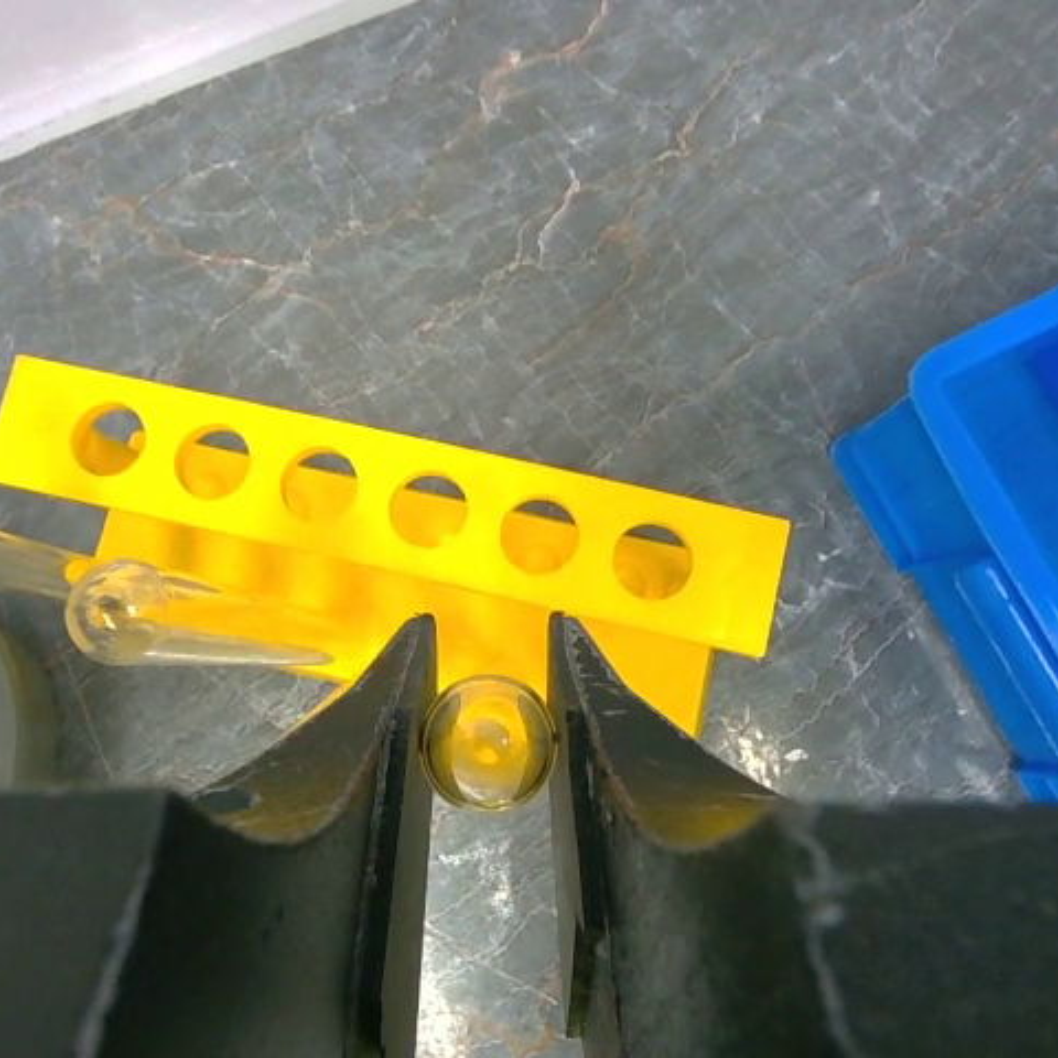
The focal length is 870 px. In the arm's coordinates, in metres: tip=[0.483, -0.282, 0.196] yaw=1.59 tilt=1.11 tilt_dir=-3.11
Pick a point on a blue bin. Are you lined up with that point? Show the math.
Blue bin: at (1028, 483)
Going straight down, the gripper lands at: (517, 690)
Error right in the picture ≈ 0.193 m
Error up in the picture ≈ 0.073 m
Picture right, in the arm's axes = (cos(yaw), sin(yaw)) = (cos(1.59), sin(1.59)) = (-0.019, 1.000)
Picture up, in the arm's axes = (-sin(yaw), cos(yaw)) = (-1.000, -0.019)
Move = error right × picture right + error up × picture up = 0.193 × (-0.019, 1.000) + 0.073 × (-1.000, -0.019) = (-0.077, 0.192) m
Target = tip + move = (0.483, -0.282) + (-0.077, 0.192) = (0.406, -0.090) m
Length of the move = √((-0.077)² + 0.192²) = 0.207 m
Lined up (within 0.02 m)? 0.207 ≥ 0.02, so no
